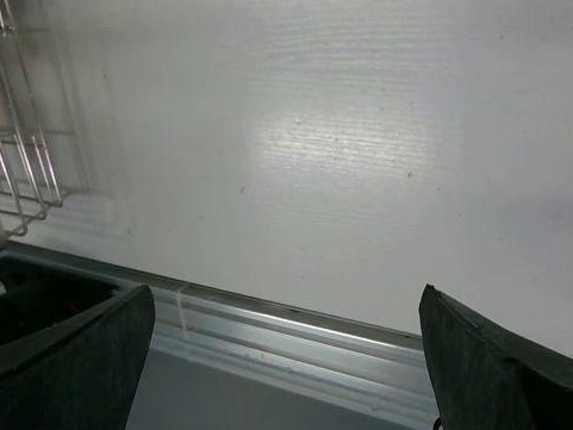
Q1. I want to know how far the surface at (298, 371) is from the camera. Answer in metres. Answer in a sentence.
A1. From where the picture was taken, the surface at (298, 371) is about 0.459 m away.

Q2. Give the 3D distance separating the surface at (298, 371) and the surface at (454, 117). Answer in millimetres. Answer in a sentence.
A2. The real-world distance between the surface at (298, 371) and the surface at (454, 117) is approximately 285 mm.

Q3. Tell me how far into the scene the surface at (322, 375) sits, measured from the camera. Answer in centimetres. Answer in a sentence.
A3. The surface at (322, 375) lies at roughly 44.7 cm from the camera.

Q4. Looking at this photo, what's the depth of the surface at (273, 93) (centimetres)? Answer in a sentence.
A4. The camera sees the surface at (273, 93) at a depth of 36.3 cm.

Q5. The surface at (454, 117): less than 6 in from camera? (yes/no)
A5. No.

